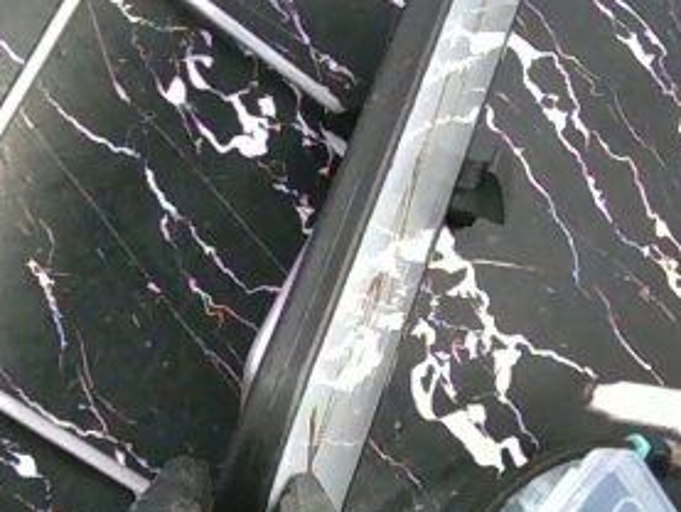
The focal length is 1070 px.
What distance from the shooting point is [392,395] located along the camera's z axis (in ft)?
1.219

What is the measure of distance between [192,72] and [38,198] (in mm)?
72

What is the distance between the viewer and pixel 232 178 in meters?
0.355

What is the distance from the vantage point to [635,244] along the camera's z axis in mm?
458

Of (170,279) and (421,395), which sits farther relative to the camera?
(421,395)

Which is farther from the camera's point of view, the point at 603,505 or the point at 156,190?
the point at 603,505

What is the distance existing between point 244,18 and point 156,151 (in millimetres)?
62

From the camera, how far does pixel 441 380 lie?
385 millimetres

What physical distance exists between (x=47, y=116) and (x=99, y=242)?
0.135 ft

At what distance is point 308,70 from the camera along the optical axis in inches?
15.03

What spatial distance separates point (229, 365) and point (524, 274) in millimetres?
135

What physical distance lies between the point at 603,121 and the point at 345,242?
14.12 inches

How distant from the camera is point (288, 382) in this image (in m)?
0.122

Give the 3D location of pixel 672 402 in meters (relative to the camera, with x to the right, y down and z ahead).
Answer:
(0.080, 0.036, 0.264)

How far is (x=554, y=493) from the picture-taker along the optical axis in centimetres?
36.2

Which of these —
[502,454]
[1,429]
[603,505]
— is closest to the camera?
[1,429]

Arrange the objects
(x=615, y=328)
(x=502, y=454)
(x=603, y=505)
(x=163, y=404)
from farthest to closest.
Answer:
(x=615, y=328) > (x=502, y=454) > (x=603, y=505) > (x=163, y=404)

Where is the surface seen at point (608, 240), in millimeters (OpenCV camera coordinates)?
(109, -6, 449)

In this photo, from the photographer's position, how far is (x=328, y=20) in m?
0.392

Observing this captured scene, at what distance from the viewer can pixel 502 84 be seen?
1.424 ft

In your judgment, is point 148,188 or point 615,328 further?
point 615,328

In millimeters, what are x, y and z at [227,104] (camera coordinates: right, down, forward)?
(-38, -50, 360)
